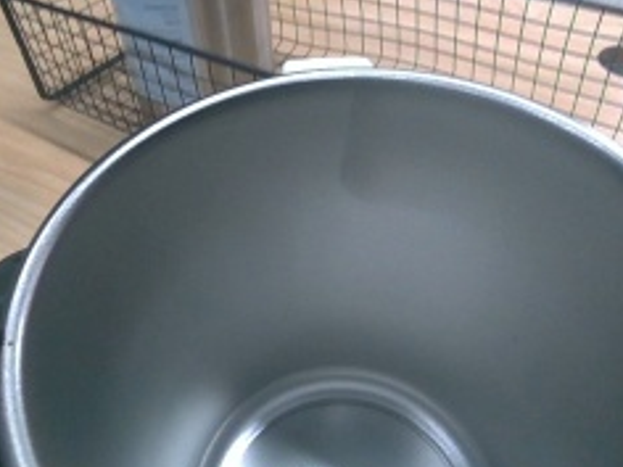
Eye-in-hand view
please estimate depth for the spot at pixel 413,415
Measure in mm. 108 mm
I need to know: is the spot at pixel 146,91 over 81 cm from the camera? Nope
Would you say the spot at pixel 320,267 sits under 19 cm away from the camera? Yep
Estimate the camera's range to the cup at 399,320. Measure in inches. 4.2 in
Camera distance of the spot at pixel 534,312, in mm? 93 mm
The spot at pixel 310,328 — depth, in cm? 10.8 cm
